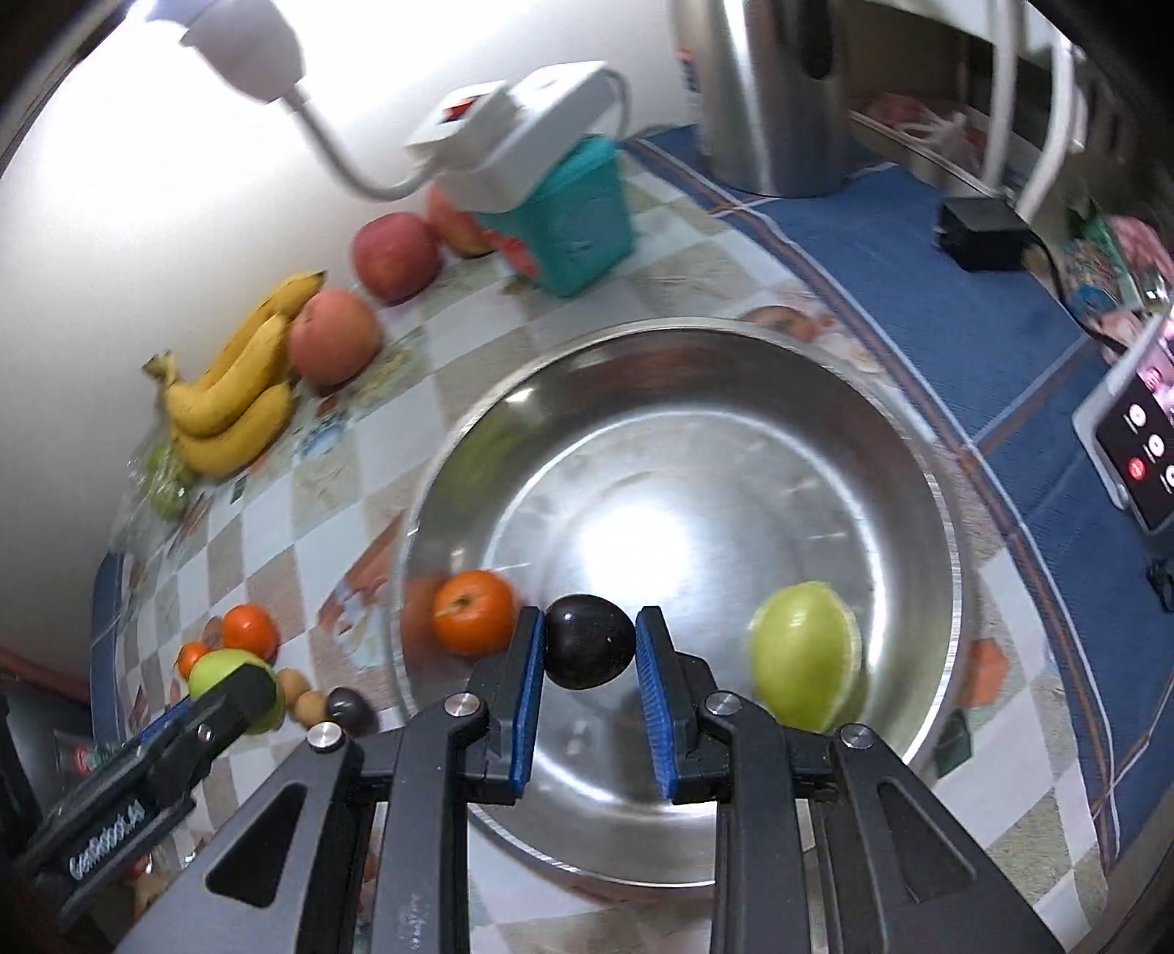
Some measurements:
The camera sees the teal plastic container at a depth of 21.9 cm.
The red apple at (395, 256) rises 5.9 cm from the table.
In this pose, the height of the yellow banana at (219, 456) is 3.6 cm.
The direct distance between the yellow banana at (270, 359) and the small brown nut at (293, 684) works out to 24.1 cm.
